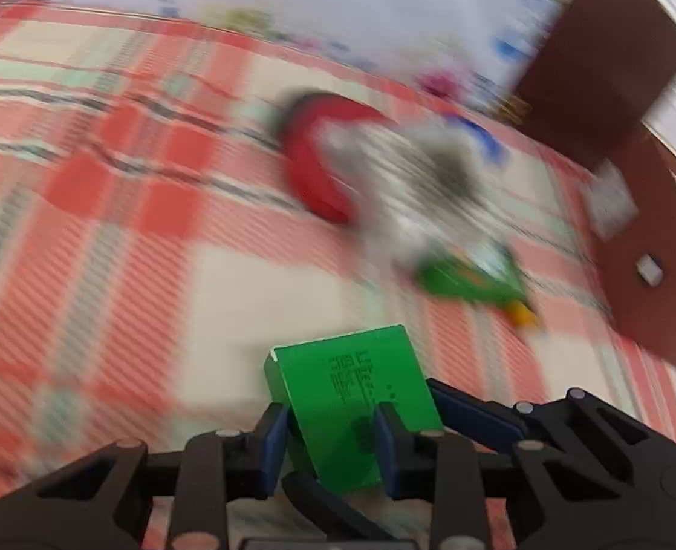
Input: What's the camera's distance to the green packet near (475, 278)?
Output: 226 millimetres.
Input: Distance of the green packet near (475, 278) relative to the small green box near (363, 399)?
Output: 112 millimetres.
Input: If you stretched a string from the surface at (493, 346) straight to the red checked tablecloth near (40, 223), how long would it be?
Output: 221 millimetres.
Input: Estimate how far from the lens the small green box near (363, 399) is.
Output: 142 millimetres.
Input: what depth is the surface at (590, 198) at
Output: 393 millimetres.
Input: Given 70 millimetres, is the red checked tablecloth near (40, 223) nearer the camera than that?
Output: No.
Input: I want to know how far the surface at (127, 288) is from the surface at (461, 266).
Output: 158 millimetres.
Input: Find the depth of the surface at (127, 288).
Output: 159 millimetres.
